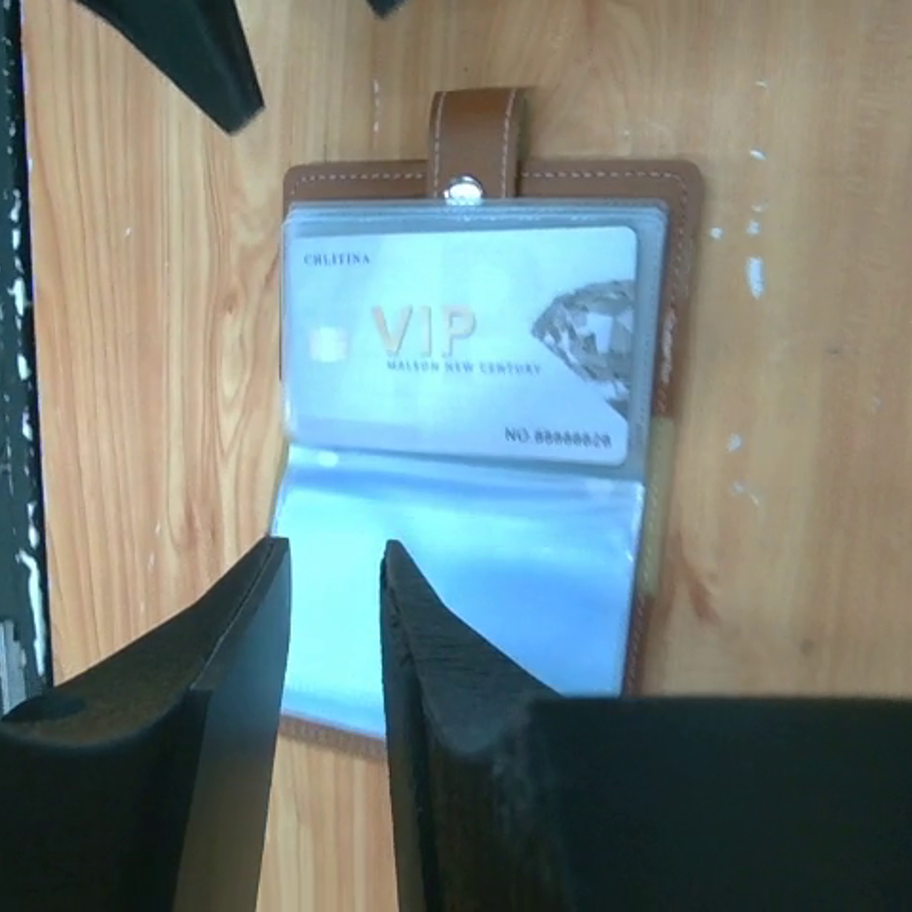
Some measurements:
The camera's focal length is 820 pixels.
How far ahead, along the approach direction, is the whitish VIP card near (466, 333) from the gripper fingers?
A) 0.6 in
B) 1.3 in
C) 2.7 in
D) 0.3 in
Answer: C)
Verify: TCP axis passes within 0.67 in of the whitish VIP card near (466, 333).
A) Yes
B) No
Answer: B)
